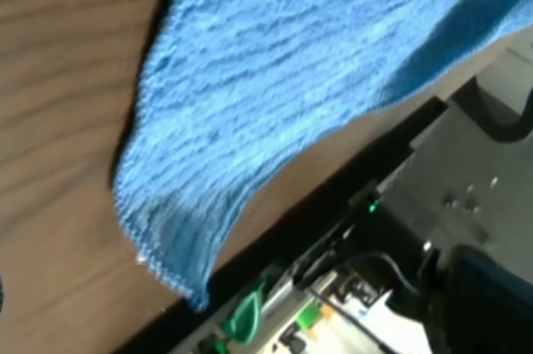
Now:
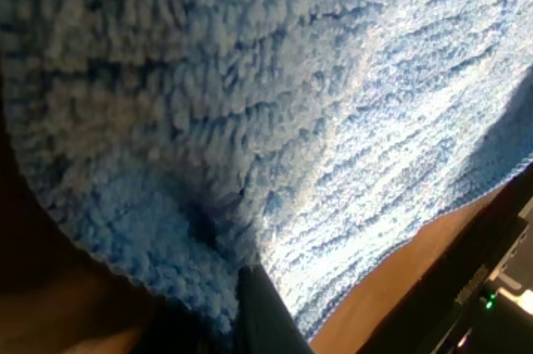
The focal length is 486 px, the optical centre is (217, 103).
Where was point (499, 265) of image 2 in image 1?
[386, 180]
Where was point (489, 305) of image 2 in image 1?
[372, 208]
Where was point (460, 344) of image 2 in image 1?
[345, 235]
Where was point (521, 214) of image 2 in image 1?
[412, 144]
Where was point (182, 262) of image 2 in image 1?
moved
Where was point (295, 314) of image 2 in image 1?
[240, 181]
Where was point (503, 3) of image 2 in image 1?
out of view
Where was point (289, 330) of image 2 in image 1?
on the gripper
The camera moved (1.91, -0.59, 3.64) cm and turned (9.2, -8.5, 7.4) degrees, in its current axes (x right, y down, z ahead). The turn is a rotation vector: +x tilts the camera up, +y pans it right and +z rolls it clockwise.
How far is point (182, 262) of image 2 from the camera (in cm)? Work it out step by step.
Same point in image 1: it moved, so can't triangulate
Depth ≈ 7.7 cm
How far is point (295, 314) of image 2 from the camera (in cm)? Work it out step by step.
Same point in image 1: (240, 181)
Lens distortion: small
Without the rotation = (240, 181) rotated by (-9.2, 8.5, -7.4) degrees = (331, 258)
Parallax in y = 258 − 314 = -56 px
Pixels from centre = 258 − 103 = 155 px
Depth = (focal length × move down − pixels from centre × move ahead) / parallax = (486 × (-0.59) − 155 × 3.64) / (-56) = (-286.74 − 564.2) / (-56) = -850.94 / (-56) = 15.2 cm
